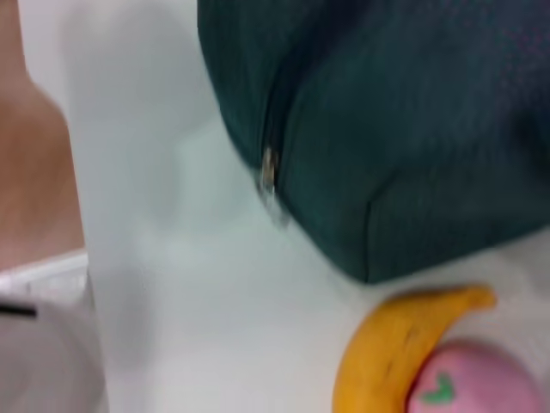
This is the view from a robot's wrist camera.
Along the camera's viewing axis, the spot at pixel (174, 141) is thirty-five centimetres out.
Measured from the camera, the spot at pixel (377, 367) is twenty-six centimetres away.
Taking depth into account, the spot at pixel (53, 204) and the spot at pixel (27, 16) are one hundred three centimetres apart.
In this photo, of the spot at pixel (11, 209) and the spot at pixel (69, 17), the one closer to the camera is the spot at pixel (69, 17).
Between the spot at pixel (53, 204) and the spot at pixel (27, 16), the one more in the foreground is the spot at pixel (27, 16).
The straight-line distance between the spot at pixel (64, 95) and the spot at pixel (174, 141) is nine centimetres.
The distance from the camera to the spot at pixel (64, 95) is thirty-seven centimetres.
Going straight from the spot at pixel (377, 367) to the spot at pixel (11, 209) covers one hundred thirty-two centimetres.
